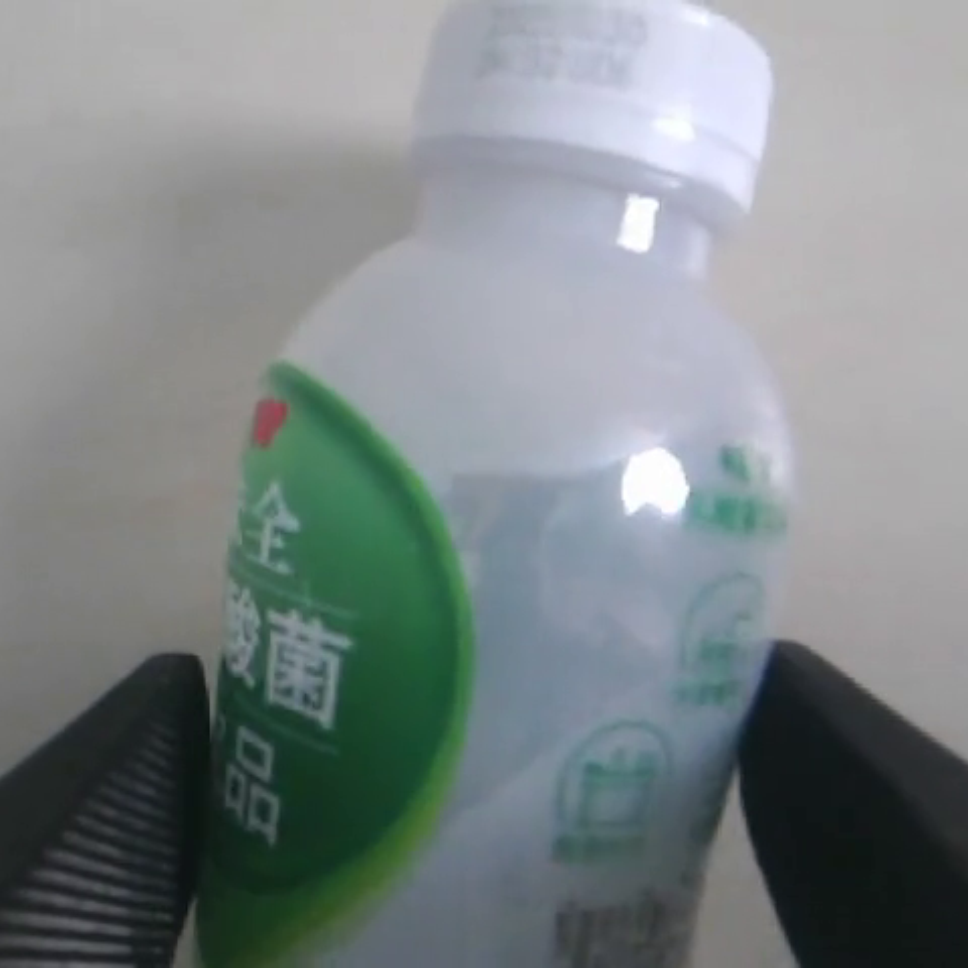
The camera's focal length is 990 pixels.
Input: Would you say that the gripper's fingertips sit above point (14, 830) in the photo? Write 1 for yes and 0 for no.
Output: 1
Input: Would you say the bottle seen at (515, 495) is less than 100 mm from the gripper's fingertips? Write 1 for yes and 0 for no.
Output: 1
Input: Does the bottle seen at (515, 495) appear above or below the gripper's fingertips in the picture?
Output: above
